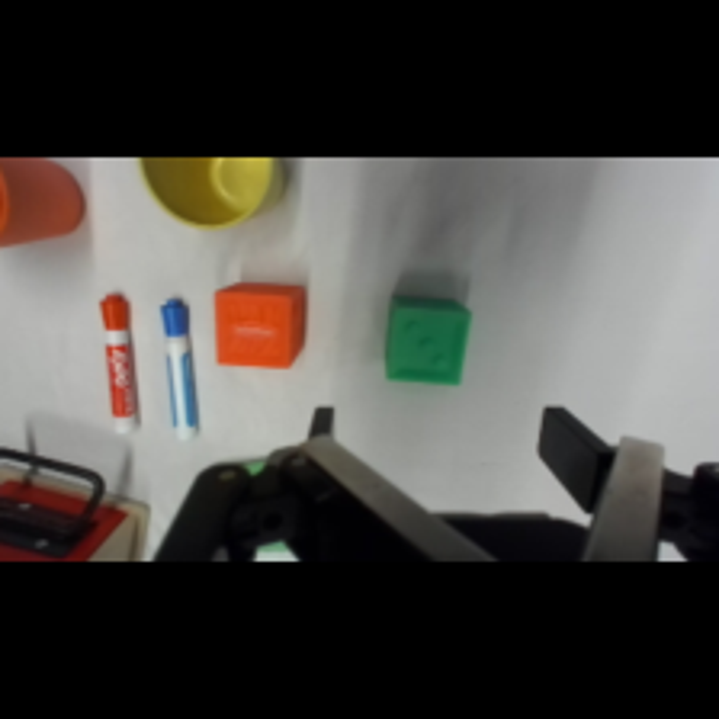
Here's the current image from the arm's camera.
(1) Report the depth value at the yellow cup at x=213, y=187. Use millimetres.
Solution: 294 mm
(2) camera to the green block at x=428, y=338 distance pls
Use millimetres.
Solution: 274 mm
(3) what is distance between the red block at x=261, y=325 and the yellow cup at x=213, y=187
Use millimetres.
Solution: 115 mm
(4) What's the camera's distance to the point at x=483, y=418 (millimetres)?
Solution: 345 mm
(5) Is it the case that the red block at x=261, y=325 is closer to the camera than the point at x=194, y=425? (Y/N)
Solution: Y
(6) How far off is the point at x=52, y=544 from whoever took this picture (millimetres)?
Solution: 332 mm
